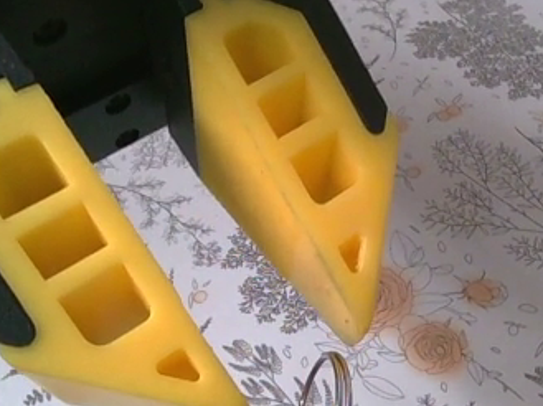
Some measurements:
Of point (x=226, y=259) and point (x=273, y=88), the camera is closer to point (x=273, y=88).
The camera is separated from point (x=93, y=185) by 10 centimetres.
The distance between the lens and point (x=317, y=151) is 11 centimetres.
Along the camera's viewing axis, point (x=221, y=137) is 13 centimetres out.
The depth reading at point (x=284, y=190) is 11 centimetres.
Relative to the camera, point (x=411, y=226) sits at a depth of 35 centimetres.
